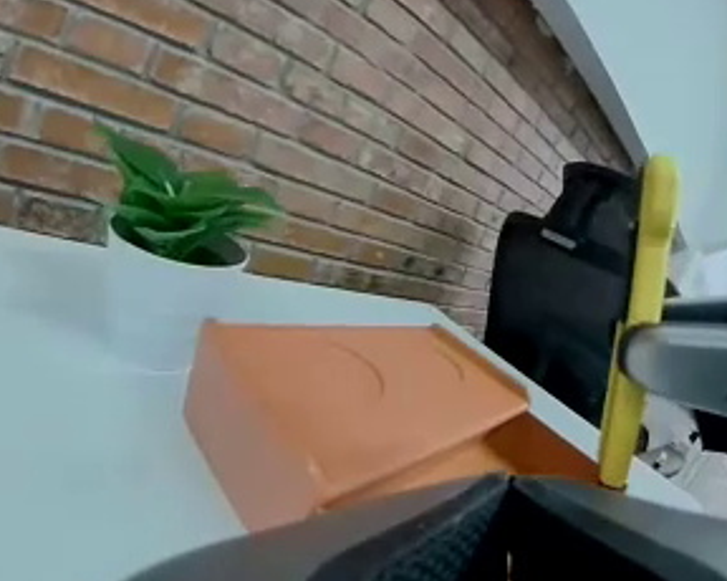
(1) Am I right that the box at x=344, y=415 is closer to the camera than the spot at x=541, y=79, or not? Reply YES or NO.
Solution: YES
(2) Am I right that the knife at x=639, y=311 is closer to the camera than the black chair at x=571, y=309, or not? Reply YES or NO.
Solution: YES
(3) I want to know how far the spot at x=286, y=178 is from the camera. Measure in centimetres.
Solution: That's 65 cm.
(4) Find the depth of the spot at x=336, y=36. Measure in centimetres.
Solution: Roughly 57 cm from the viewpoint.
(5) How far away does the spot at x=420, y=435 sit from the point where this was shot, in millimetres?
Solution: Around 230 mm.
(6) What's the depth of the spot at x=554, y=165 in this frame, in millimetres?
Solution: Roughly 982 mm.
